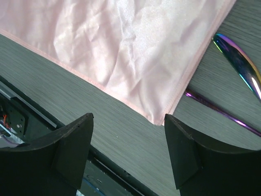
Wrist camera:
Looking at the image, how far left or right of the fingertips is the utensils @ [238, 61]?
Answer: 123 mm to the right, roughly.
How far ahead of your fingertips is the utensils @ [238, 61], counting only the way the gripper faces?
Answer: Looks like 63 mm.
